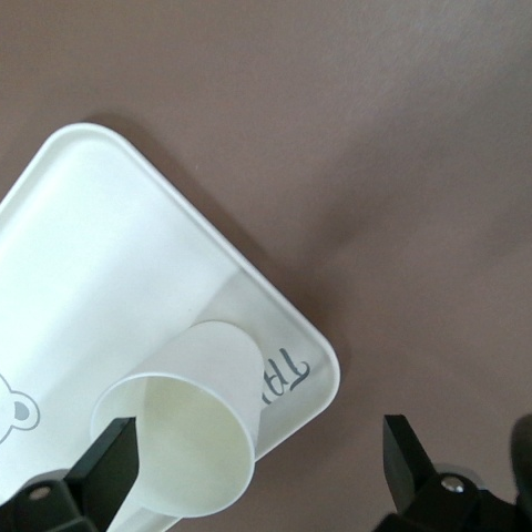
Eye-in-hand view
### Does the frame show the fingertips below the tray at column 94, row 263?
yes

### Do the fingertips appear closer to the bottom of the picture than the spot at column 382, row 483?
no

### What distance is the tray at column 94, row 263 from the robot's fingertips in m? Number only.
0.162

